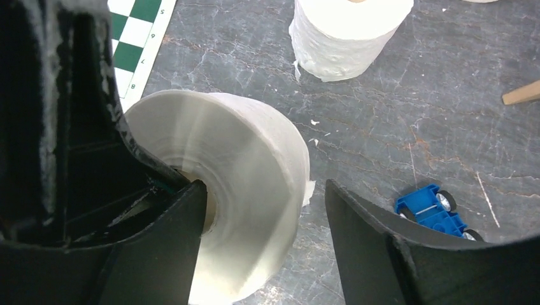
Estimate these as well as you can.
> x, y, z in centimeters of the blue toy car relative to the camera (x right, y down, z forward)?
18.5, 6.1, 31.7
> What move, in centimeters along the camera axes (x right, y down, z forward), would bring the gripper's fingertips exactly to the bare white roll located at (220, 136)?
-2.1, -2.5, -2.3
